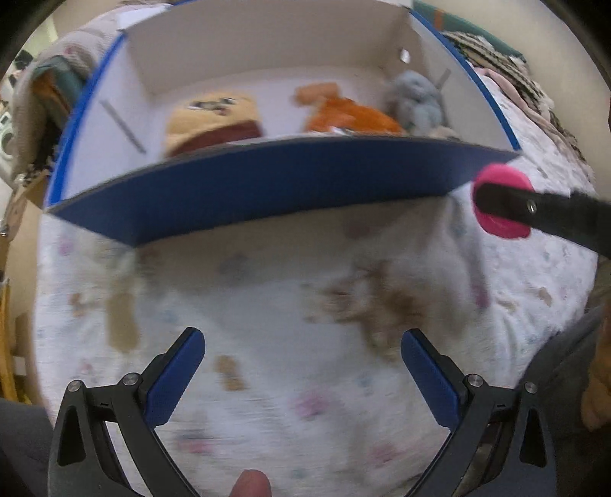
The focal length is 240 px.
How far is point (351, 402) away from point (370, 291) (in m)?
0.084

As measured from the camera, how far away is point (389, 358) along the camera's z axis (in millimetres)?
153

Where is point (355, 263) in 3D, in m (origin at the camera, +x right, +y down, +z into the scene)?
(0.041, 0.003, 0.182)

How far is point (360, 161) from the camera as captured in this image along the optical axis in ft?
0.377

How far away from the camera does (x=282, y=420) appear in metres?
0.131

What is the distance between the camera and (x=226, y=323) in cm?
15.9

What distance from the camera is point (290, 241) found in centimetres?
18.5

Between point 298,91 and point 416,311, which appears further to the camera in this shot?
point 298,91

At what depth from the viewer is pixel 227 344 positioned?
153 mm

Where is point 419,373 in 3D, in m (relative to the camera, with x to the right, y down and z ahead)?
(0.049, 0.047, 0.082)

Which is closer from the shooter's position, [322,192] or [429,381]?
[429,381]

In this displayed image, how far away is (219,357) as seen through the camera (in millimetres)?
149

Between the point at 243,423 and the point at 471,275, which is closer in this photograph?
the point at 243,423

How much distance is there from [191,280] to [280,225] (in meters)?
0.084

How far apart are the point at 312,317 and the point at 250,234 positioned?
81 mm

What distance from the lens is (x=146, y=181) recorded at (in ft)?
0.283

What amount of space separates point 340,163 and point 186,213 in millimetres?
101
